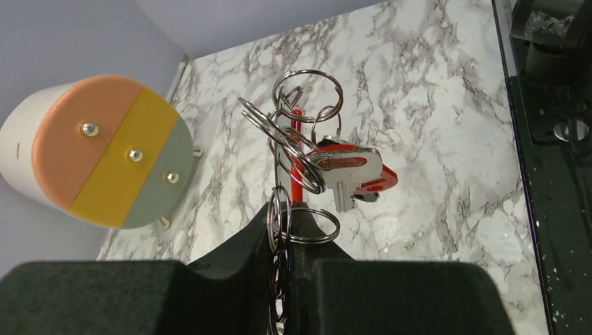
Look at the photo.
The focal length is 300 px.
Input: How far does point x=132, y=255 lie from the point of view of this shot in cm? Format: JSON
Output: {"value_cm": 57.3}
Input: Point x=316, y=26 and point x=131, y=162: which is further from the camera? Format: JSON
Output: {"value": "point x=316, y=26"}
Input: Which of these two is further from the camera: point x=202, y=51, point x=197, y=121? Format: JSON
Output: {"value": "point x=202, y=51"}
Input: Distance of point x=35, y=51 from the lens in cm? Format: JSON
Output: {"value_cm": 54.2}
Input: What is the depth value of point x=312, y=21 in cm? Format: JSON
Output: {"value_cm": 71.2}
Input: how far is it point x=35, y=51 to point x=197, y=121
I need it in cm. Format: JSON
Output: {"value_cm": 30.2}
